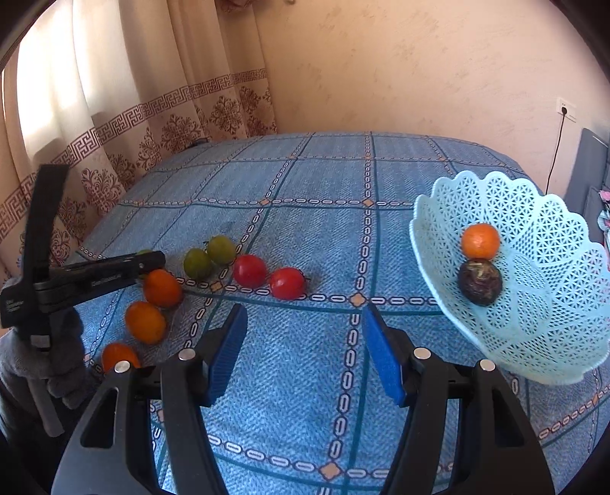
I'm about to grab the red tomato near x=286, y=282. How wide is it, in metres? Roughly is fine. 0.03m
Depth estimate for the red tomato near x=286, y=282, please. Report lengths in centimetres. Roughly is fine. It's about 18cm away.
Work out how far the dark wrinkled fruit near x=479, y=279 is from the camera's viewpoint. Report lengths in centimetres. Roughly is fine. That's 14cm.
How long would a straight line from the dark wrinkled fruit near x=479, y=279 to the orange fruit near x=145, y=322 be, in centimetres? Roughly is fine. Roughly 27cm.
